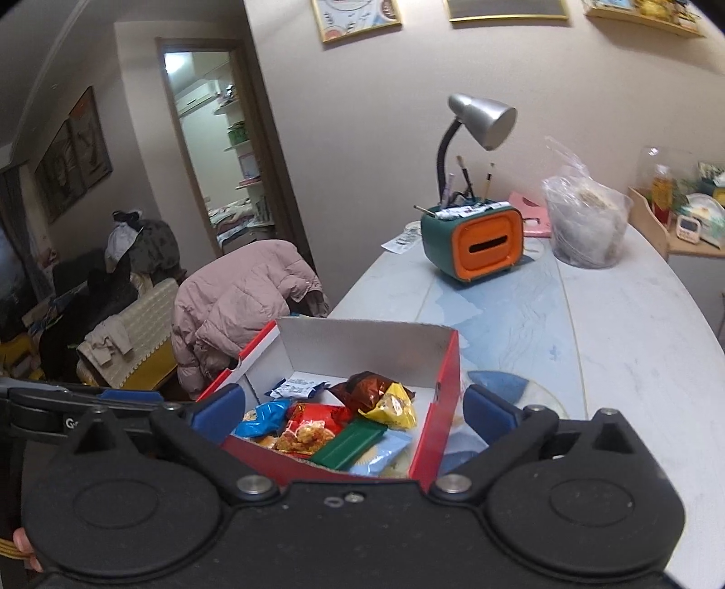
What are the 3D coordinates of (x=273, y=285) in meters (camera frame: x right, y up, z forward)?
(-0.276, 0.076, 1.097)

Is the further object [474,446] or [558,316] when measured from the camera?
[558,316]

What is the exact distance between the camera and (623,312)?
468mm

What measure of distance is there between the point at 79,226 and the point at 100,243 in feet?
1.46

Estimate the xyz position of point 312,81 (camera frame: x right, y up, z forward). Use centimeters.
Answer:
(-15.7, 81.5, 100.8)

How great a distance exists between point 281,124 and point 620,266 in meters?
1.22

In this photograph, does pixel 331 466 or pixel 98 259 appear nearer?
pixel 331 466

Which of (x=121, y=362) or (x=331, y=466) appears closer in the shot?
(x=331, y=466)

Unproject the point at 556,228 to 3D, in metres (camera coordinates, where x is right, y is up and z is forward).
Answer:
(0.453, 0.182, 0.653)

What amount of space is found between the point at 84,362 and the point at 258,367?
1526 mm

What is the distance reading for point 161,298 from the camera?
1.64 metres

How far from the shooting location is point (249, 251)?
3.723 feet

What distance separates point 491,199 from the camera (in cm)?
100.7

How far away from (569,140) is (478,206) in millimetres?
526

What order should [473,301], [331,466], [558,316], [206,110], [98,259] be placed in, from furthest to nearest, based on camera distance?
[206,110]
[98,259]
[473,301]
[558,316]
[331,466]

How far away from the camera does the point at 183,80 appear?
2.92 m

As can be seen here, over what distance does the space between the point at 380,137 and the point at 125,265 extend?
1.57 metres

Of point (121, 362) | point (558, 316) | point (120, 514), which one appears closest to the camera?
point (120, 514)

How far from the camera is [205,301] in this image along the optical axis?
3.463 ft

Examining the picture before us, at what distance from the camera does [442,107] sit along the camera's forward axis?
909mm

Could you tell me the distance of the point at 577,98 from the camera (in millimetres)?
701

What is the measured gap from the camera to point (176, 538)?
38 millimetres

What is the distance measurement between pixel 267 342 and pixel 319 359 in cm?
8.5
